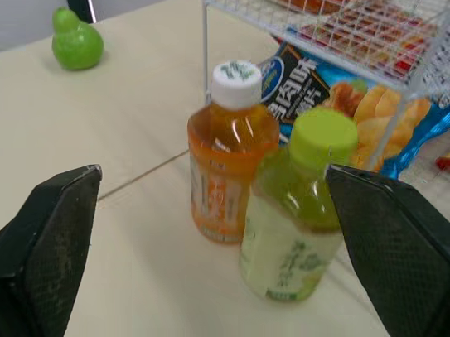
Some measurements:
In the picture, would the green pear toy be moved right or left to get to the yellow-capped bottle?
right

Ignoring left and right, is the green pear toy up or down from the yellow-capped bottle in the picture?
up

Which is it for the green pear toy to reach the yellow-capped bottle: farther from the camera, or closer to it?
closer

